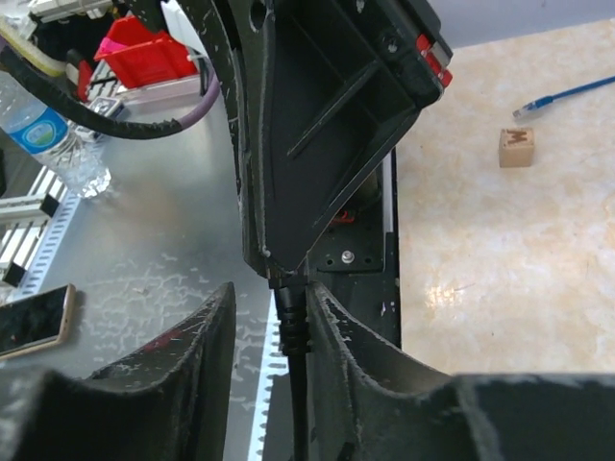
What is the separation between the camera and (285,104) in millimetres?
137

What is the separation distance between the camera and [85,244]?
0.564 m

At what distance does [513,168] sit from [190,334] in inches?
17.70

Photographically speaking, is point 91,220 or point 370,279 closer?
point 370,279

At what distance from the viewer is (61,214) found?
24.24 inches

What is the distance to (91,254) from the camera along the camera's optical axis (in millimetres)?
550

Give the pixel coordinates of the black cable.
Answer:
[293,330]

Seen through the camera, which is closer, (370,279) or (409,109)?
(409,109)

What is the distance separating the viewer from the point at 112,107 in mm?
717

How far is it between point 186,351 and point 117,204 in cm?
57.5

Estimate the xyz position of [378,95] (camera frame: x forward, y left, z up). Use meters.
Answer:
(0.152, -0.025, 0.049)

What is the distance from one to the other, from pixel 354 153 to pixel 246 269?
0.338 meters

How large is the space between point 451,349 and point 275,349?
0.537 feet

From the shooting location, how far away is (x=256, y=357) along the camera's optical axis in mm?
410

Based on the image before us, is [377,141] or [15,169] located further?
[15,169]

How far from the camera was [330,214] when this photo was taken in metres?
0.140

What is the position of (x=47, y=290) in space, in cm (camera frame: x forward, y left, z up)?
(53.4, 35.0, -8.1)

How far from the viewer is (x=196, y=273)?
1.597 ft
